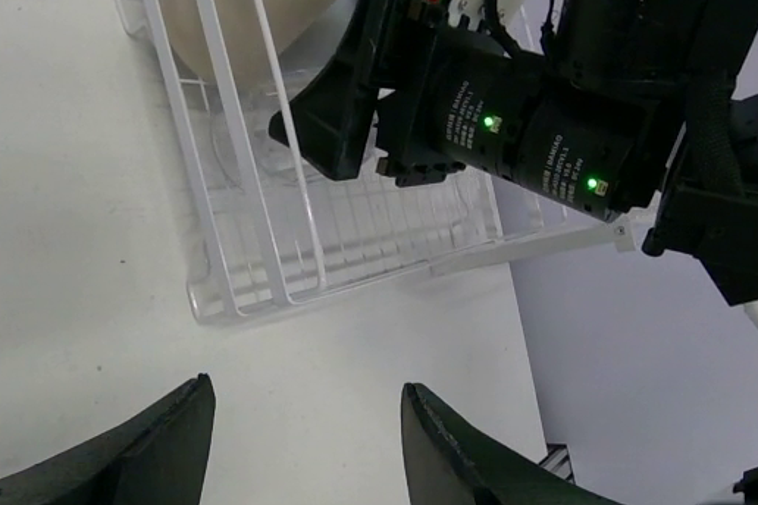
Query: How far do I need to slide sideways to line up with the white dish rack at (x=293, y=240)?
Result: left: 3 cm
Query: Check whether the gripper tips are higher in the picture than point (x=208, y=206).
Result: no
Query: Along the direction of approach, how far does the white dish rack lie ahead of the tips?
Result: approx. 31 cm
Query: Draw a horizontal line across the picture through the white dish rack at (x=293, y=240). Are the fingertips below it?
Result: yes
